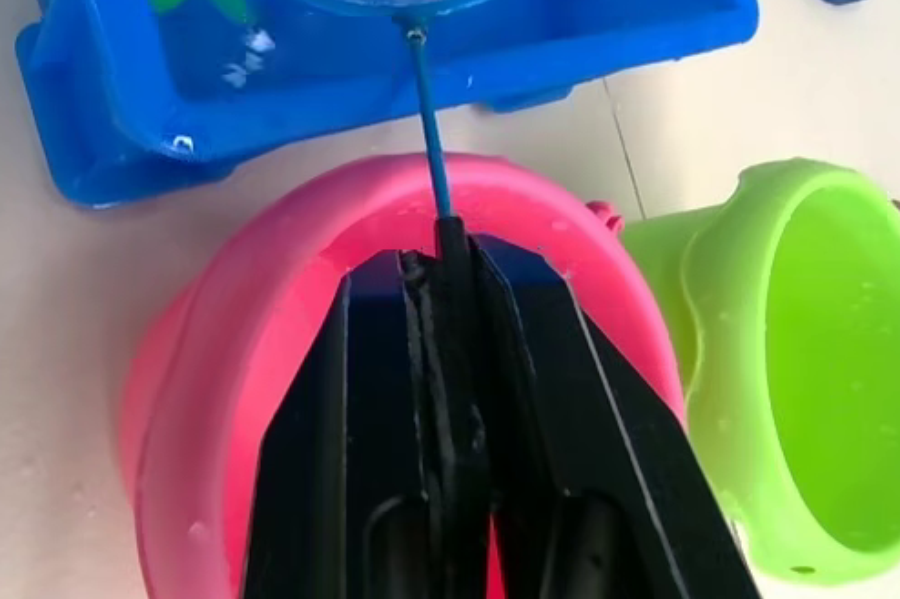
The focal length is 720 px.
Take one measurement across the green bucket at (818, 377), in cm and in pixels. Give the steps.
Physical span ≈ 11.6 cm
Edge pixels: (747, 169), (885, 569)
Span in the image = sqrt((885 - 747)^2 + (569 - 169)^2) = 423 px
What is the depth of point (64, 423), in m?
0.18
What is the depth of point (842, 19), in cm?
44.2
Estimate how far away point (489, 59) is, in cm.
17.2
